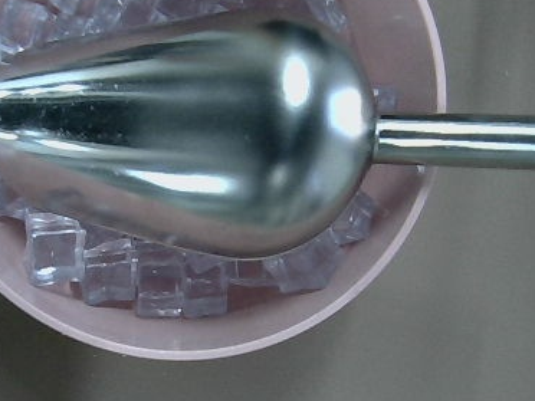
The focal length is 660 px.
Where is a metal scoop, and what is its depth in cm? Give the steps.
Location: (223, 134)
Opposite edges: (287, 19), (324, 229)
Span in pixels = √((324 − 287)² + (229 − 19)²) = 213 px
True span ≈ 7.5 cm
Depth = focal length × true span ÷ span in pixels = 660 × 7.5 ÷ 213 = 23.2 cm
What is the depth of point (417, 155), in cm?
23.5
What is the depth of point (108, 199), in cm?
25.3
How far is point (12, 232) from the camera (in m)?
0.28
